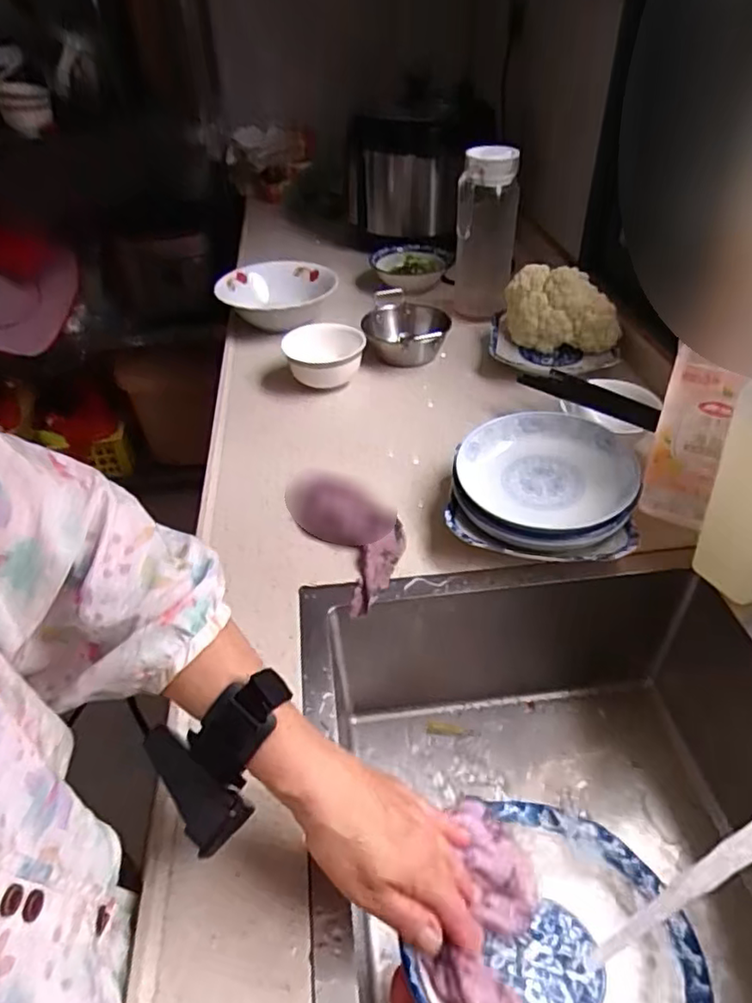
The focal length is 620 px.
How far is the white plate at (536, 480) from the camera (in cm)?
62.5
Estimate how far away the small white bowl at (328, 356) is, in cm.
86.0
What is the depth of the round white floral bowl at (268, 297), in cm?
101.1
